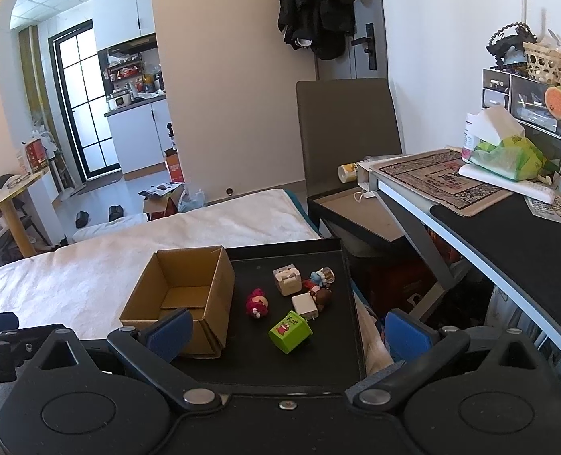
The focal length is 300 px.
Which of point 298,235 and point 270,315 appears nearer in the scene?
point 270,315

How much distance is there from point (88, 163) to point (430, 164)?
3754 mm

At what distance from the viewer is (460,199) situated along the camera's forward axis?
339 millimetres

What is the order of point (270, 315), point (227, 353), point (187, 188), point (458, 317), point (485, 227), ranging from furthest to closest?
point (187, 188) > point (458, 317) > point (270, 315) > point (227, 353) > point (485, 227)

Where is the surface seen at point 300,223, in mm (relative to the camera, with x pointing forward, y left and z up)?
(762, -51, 11)

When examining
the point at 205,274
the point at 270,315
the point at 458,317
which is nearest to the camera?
the point at 270,315

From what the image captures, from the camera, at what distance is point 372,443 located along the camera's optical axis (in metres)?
0.04

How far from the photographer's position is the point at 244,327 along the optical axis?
501 millimetres

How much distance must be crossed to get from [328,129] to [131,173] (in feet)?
8.24

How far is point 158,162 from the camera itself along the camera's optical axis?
2.83m

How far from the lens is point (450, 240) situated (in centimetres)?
31.0

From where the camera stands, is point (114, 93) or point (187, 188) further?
point (114, 93)

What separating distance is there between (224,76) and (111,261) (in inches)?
50.41

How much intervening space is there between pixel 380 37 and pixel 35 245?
90.68 inches

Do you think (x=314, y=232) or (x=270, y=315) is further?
(x=314, y=232)

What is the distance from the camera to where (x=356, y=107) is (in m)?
1.00

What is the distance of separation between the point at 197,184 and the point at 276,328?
5.133ft

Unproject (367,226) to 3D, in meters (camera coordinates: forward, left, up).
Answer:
(0.760, -0.226, 0.004)

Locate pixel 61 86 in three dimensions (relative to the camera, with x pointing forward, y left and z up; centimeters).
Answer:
(250.6, 256.2, 167.9)

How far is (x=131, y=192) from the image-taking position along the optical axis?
251.6cm

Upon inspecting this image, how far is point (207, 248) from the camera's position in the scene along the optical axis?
0.56 meters

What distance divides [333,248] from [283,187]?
138.8 cm

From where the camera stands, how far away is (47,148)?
8.187ft
